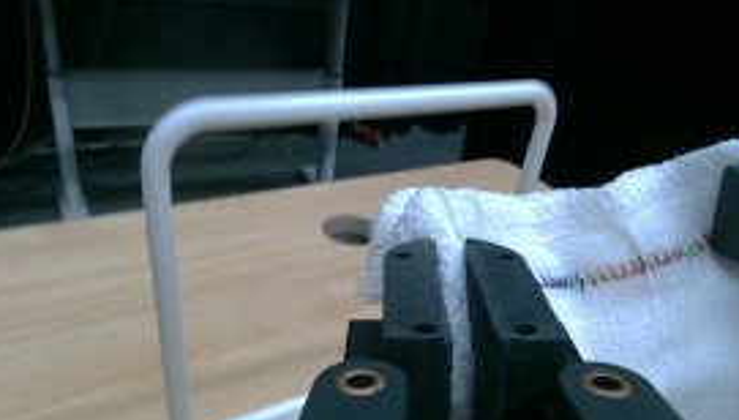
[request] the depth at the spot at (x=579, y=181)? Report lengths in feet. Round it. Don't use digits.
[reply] five feet
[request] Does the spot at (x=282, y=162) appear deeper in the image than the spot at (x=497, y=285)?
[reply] yes
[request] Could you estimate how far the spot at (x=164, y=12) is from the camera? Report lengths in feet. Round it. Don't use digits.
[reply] six feet
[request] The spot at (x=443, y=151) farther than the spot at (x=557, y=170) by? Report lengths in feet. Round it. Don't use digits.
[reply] three feet
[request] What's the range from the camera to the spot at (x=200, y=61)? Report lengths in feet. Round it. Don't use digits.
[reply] six feet
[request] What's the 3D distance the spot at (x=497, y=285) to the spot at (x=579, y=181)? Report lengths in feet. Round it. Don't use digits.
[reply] five feet
